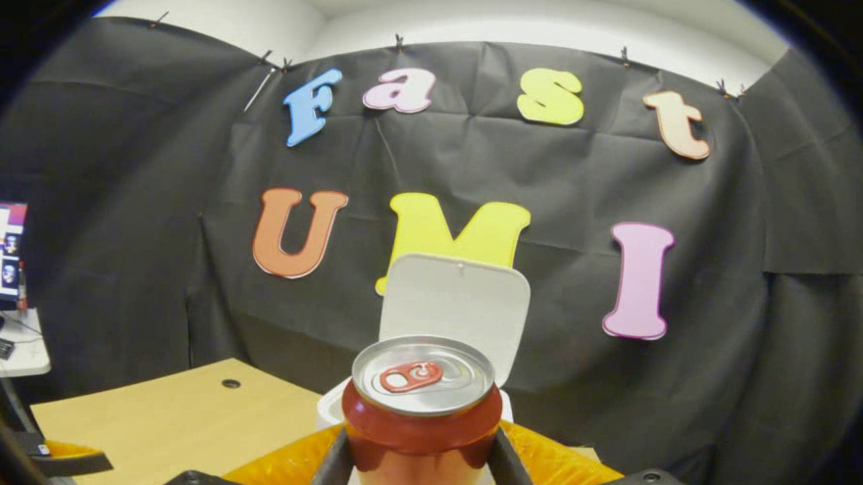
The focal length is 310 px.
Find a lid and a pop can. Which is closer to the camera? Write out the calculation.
Lid: at (457, 299), depth: about 41.5 cm
Pop can: at (423, 405), depth: about 9.3 cm
Compare the depths: 9.3 < 41.5
Closer: pop can
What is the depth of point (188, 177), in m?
0.80
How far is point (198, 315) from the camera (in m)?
0.92
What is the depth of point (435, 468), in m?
0.10
